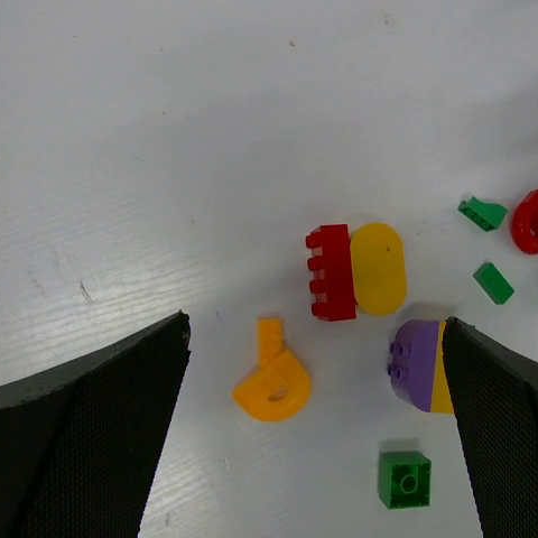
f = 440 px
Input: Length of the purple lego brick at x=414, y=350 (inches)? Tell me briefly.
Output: Roughly 2in.
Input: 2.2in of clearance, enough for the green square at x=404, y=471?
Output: Yes.
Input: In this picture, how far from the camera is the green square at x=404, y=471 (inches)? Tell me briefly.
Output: 12in or so.
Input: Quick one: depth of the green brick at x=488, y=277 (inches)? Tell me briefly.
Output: Approximately 14in.
